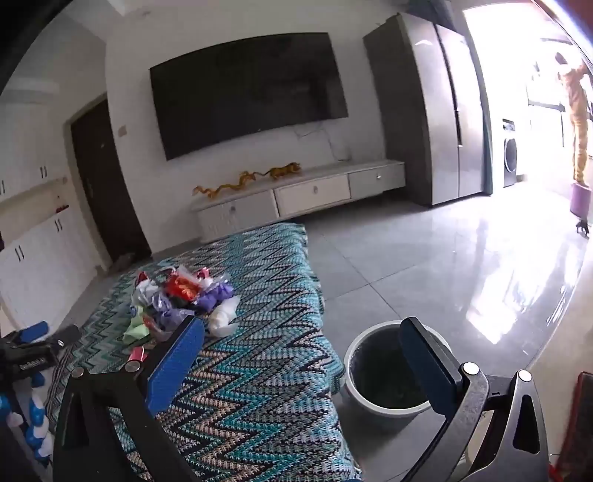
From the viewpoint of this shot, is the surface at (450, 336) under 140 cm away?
Yes
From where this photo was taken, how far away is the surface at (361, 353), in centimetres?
51.1 cm
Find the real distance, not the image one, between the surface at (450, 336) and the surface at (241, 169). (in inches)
69.2 in
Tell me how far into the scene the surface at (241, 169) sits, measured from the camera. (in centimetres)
171.2 cm
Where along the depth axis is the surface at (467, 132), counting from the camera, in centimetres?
143.1 cm
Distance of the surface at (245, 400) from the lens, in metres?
0.215 m
